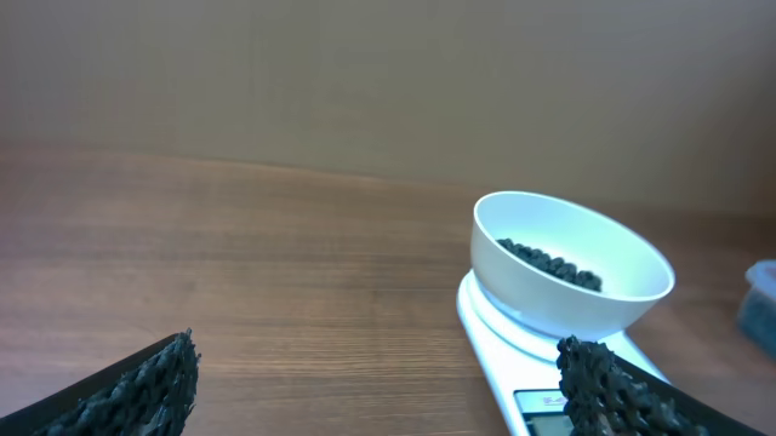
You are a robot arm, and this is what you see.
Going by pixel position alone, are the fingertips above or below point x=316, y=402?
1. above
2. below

1. above

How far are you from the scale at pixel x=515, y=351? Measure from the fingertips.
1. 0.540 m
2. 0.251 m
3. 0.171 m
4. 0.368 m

2. 0.251 m

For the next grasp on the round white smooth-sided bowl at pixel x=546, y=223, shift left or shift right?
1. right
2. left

1. right

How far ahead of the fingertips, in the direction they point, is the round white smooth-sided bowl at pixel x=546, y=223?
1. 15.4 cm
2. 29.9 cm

2. 29.9 cm

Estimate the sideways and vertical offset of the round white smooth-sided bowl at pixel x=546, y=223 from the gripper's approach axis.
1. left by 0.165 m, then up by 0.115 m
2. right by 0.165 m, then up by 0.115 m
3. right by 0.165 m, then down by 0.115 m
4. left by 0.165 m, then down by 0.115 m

3. right by 0.165 m, then down by 0.115 m

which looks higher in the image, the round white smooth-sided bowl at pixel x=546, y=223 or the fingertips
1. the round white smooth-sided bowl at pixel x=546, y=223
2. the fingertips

1. the round white smooth-sided bowl at pixel x=546, y=223

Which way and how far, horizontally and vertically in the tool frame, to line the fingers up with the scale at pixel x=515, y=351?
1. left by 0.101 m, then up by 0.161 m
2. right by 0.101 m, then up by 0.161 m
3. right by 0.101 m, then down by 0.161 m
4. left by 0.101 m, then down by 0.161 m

3. right by 0.101 m, then down by 0.161 m

